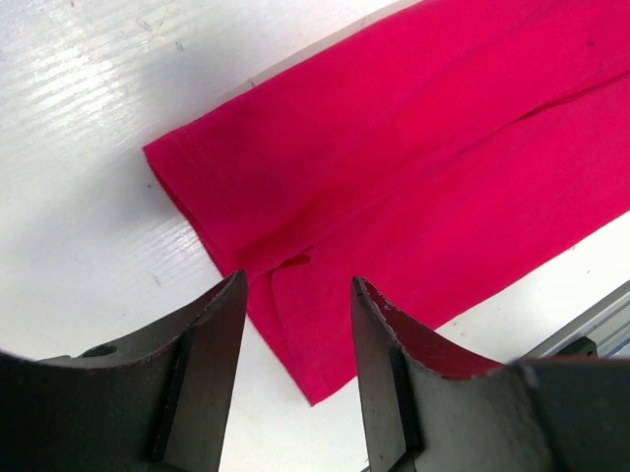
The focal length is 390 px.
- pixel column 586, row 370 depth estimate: 33 millimeters.
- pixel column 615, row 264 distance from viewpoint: 345 millimeters.
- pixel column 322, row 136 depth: 202 millimeters.
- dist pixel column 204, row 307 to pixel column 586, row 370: 91 millimeters.
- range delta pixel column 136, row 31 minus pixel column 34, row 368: 122 millimeters.
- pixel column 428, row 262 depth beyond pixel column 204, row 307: 157 millimeters.
